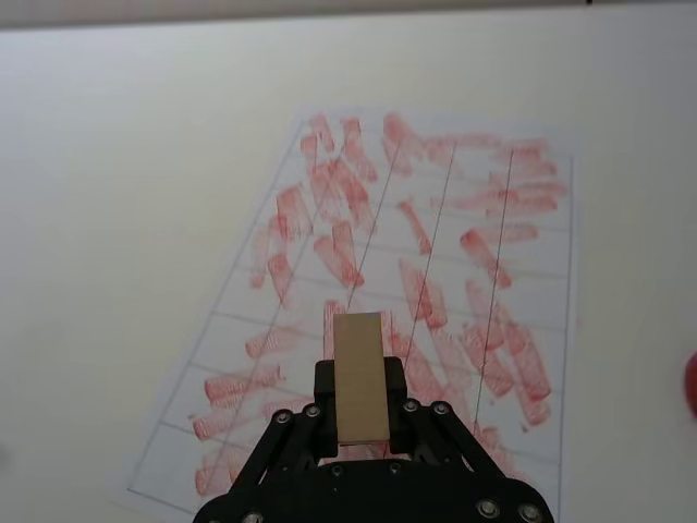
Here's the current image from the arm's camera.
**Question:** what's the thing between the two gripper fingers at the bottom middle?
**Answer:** a tan rectangular block

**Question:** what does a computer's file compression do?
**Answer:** it shrinks files so they take up less storage space and are quicker to send.

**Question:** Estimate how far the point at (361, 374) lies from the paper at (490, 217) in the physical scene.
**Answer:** 15.5 cm

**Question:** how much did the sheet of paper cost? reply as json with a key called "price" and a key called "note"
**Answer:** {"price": null, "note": "can't tell the price from the photo"}

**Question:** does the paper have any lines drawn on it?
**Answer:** yes, there's a grid of thin lines on it.

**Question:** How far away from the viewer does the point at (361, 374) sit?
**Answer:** 15.2 cm

